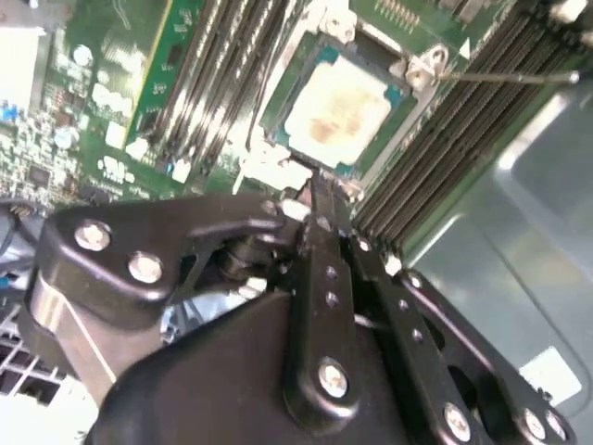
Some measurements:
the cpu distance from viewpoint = 7 inches
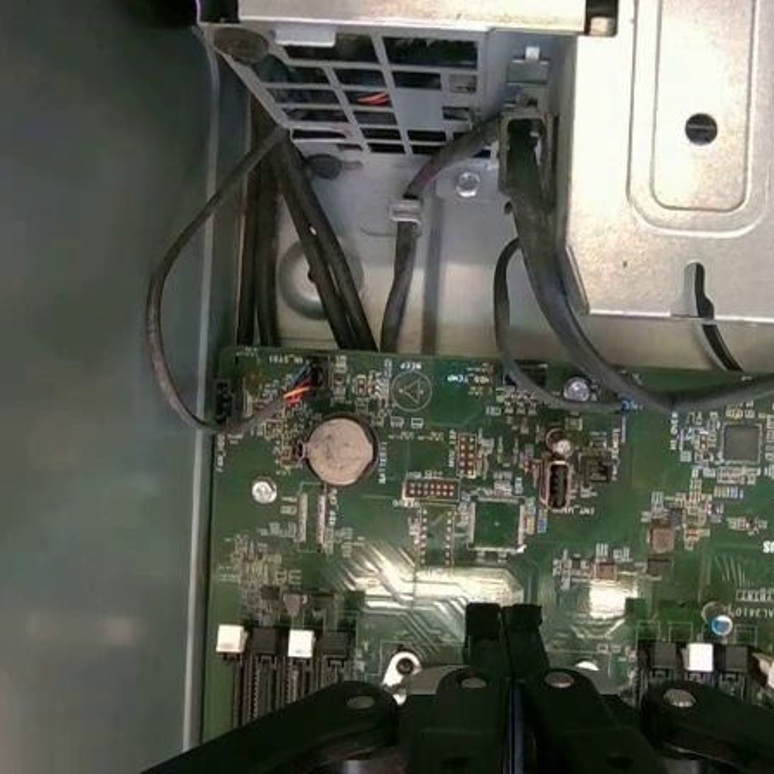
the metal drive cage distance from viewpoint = 5 inches
